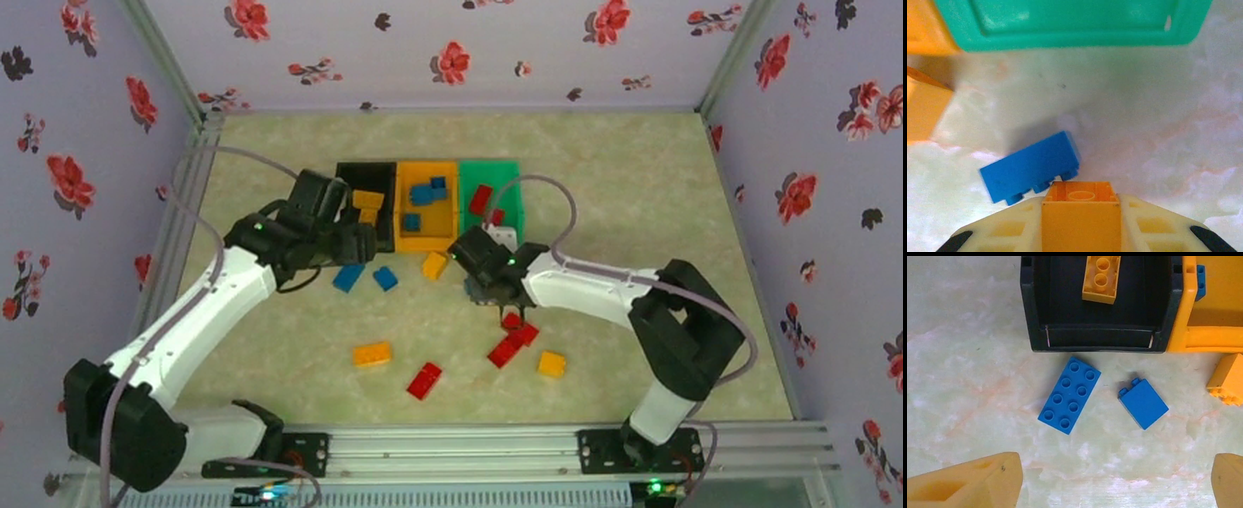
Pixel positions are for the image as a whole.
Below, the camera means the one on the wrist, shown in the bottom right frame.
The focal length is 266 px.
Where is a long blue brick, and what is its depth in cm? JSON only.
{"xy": [1068, 395], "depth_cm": 23.9}
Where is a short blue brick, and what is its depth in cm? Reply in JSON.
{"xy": [1143, 403], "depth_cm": 25.2}
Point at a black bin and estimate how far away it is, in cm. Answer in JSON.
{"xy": [1033, 286], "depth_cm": 18.9}
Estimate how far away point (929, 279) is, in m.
0.25
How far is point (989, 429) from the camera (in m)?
0.25
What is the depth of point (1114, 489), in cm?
25.4
